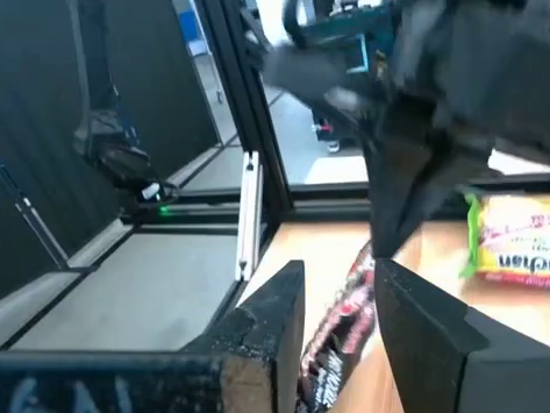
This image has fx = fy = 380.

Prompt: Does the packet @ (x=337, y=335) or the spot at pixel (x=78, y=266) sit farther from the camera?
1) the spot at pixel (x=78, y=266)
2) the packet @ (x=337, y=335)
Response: 1) the spot at pixel (x=78, y=266)

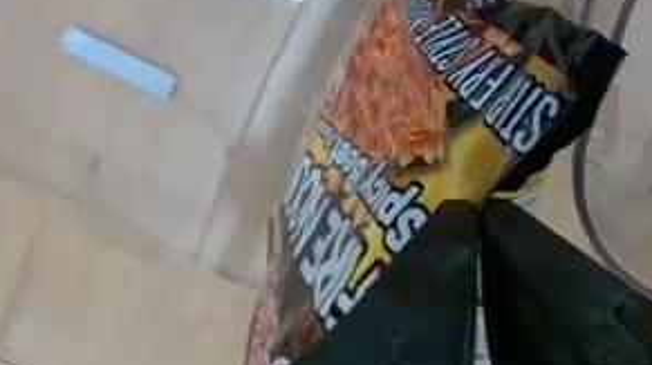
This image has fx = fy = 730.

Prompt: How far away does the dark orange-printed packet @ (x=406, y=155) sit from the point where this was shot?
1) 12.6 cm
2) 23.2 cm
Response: 1) 12.6 cm

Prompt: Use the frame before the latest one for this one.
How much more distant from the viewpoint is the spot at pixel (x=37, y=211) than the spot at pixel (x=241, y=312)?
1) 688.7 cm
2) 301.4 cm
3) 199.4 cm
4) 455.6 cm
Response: 3) 199.4 cm

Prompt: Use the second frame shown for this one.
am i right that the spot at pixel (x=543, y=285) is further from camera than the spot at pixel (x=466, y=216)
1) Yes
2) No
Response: 2) No

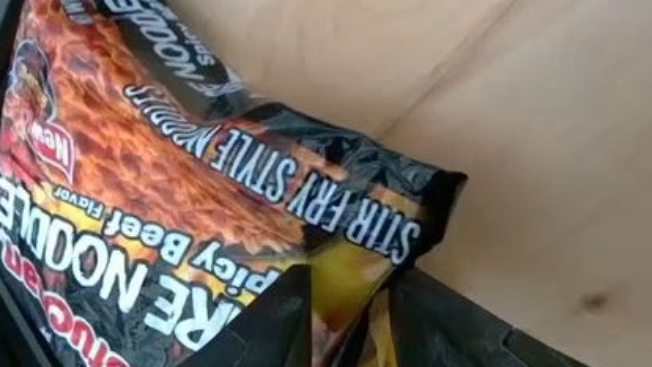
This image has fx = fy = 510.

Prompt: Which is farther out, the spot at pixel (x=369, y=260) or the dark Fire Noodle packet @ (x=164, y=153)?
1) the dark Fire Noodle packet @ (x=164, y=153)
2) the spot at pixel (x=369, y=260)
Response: 1) the dark Fire Noodle packet @ (x=164, y=153)

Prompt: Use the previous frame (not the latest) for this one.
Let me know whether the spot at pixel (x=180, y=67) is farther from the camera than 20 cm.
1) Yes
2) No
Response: 1) Yes

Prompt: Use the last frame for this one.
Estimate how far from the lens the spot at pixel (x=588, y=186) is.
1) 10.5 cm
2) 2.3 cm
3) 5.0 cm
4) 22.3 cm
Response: 1) 10.5 cm

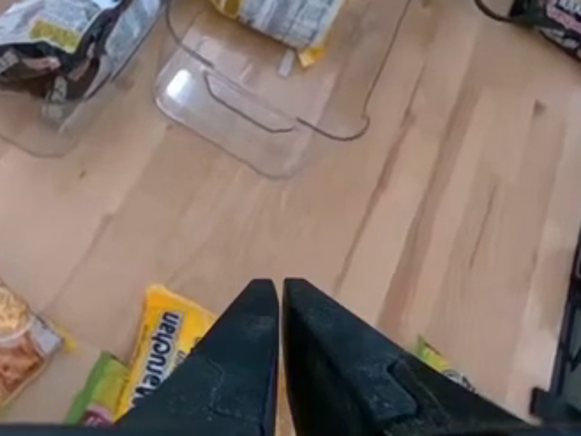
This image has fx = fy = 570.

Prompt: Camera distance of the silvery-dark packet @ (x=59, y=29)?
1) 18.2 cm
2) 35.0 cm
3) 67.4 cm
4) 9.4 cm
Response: 2) 35.0 cm

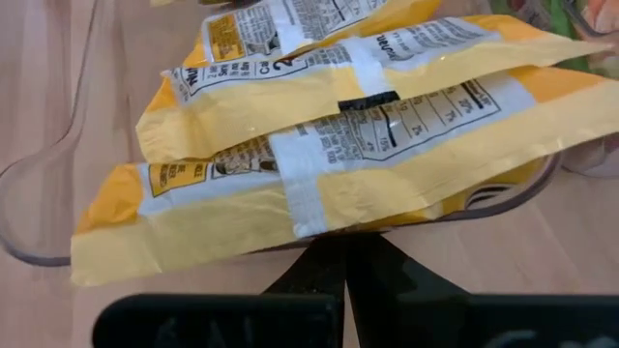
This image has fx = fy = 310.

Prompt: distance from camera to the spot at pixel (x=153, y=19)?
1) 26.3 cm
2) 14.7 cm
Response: 1) 26.3 cm

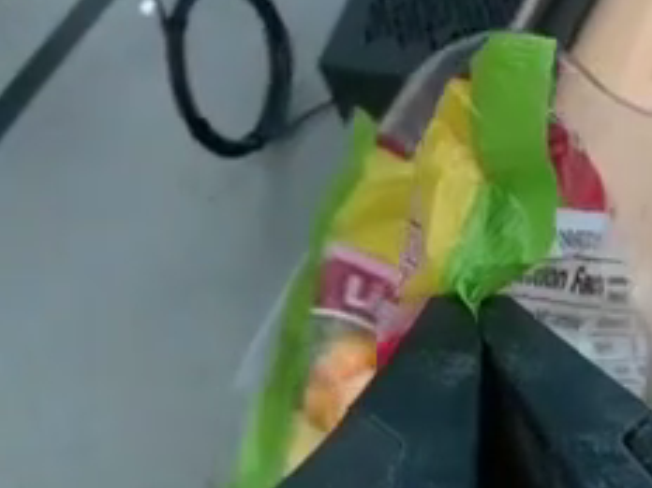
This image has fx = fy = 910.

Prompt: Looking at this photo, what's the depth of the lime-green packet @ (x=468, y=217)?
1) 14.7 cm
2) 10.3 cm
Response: 2) 10.3 cm

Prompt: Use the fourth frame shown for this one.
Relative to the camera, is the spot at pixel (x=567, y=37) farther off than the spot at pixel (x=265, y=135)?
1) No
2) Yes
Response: 2) Yes

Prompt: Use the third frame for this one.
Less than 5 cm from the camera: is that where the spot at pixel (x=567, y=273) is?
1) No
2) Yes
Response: 1) No

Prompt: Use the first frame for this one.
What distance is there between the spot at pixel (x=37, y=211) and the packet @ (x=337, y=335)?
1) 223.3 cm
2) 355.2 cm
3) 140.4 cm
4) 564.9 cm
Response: 1) 223.3 cm

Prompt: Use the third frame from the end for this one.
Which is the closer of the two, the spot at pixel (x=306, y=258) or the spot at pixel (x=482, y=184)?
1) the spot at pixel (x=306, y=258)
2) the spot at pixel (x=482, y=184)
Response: 1) the spot at pixel (x=306, y=258)

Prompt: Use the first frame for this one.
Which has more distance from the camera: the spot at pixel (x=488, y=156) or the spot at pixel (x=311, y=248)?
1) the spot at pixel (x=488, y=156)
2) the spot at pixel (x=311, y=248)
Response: 2) the spot at pixel (x=311, y=248)

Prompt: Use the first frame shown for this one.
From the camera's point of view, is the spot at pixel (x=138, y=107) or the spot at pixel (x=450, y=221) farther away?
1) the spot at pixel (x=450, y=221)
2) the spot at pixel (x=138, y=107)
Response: 2) the spot at pixel (x=138, y=107)

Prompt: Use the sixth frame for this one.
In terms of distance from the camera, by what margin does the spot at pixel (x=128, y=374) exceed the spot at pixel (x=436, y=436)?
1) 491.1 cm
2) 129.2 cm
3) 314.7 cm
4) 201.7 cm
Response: 2) 129.2 cm

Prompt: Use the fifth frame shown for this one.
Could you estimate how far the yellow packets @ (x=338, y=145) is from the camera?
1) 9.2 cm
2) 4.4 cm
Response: 1) 9.2 cm

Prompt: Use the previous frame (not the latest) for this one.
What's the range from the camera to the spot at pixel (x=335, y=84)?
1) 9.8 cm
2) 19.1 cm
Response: 1) 9.8 cm

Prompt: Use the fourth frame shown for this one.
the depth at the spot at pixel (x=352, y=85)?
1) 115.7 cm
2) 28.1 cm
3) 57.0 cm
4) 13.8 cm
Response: 3) 57.0 cm

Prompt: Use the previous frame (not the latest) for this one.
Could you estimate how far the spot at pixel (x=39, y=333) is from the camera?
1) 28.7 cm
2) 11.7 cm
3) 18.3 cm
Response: 3) 18.3 cm

